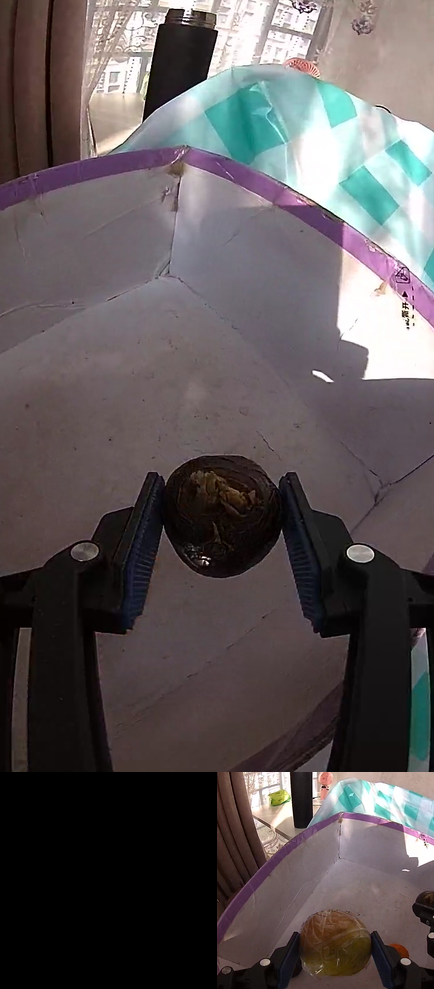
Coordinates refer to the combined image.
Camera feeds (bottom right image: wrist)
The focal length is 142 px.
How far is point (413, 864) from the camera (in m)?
0.255
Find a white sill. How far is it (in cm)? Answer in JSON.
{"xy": [274, 817], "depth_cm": 50.6}
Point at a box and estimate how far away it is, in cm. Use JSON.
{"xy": [281, 856], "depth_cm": 16.6}
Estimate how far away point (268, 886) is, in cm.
15.8
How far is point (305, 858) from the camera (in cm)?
21.1
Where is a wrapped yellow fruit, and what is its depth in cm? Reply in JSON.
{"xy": [335, 943], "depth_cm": 9.2}
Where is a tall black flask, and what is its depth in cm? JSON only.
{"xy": [301, 795], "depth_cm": 32.3}
